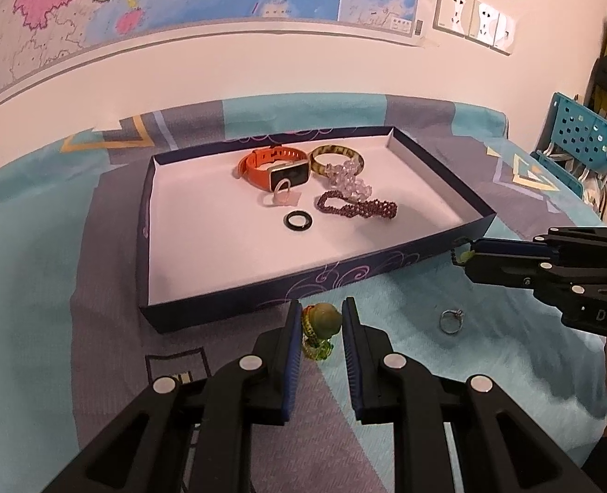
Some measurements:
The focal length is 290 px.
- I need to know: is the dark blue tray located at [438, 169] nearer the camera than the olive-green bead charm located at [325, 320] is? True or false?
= False.
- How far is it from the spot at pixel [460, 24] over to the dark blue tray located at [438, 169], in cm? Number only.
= 33.3
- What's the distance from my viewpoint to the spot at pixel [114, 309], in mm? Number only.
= 169
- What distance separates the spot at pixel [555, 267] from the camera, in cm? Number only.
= 10.4
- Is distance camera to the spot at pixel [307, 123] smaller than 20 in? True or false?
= True.
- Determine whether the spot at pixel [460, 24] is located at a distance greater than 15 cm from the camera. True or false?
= True.
